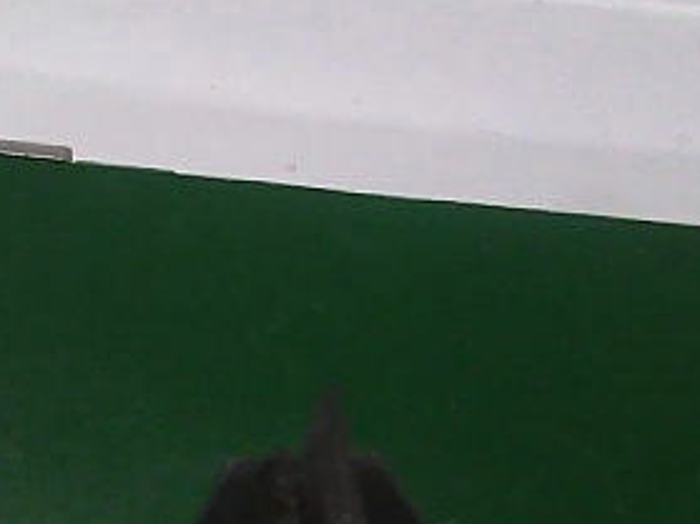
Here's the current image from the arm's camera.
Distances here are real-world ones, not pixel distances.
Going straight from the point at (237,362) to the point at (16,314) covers 7 cm.
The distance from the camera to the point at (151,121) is 47 cm.
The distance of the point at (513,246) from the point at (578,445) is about 7 cm.
